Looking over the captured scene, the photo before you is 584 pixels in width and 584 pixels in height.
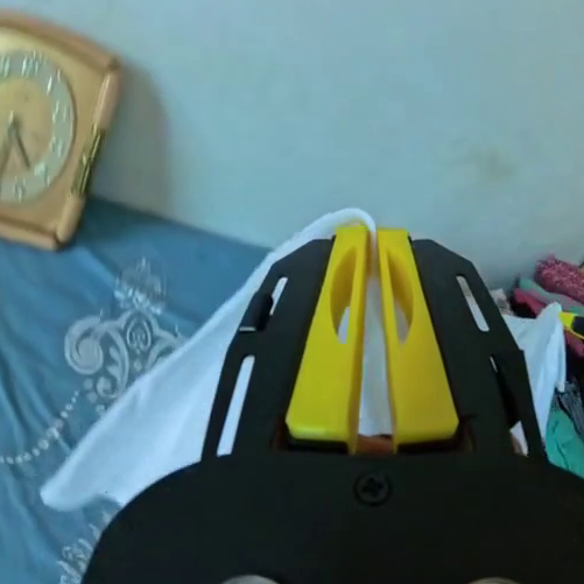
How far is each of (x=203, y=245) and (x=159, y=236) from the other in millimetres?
83

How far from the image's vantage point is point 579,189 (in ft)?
2.458

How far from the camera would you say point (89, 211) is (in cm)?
50.9

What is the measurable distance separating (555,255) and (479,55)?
3.219 feet

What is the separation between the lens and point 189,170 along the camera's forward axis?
551mm

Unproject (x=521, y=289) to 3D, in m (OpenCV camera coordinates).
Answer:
(0.787, 0.014, 0.951)

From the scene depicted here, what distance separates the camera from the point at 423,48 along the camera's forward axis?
42.5cm

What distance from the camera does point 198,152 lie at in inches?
20.72

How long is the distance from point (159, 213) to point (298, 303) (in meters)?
0.584

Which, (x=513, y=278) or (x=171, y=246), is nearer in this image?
(x=171, y=246)

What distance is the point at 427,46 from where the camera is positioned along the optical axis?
16.58 inches

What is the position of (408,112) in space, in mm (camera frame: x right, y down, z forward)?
(206, -333, 520)

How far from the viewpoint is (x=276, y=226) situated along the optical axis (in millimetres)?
683

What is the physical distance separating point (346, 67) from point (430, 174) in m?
0.313

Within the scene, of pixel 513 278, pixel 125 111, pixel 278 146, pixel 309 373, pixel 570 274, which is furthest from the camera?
pixel 513 278

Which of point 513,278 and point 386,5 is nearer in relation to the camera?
point 386,5

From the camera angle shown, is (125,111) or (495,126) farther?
(495,126)

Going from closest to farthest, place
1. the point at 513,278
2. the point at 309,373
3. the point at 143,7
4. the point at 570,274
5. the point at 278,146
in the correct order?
1. the point at 309,373
2. the point at 143,7
3. the point at 278,146
4. the point at 570,274
5. the point at 513,278

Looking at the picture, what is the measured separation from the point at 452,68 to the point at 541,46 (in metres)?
0.234

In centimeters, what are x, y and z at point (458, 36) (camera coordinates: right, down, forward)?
(27.2, -44.7, 40.7)

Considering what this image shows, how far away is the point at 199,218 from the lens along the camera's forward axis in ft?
2.076

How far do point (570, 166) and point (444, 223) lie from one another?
45.5 centimetres

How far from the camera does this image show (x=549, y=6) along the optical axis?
1.113ft
